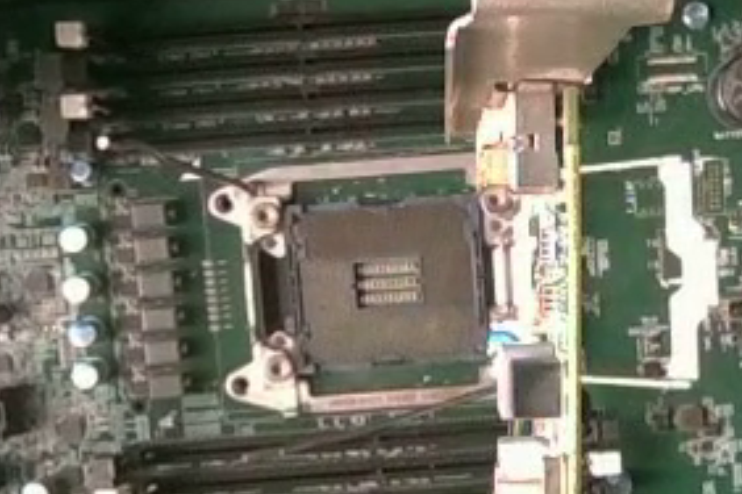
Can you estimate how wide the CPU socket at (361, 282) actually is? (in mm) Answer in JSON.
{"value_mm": 58}
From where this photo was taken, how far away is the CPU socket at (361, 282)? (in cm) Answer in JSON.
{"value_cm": 31.6}
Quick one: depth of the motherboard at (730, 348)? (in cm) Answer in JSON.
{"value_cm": 32.2}
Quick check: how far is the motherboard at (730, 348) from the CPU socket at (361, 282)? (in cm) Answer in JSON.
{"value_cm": 11.6}
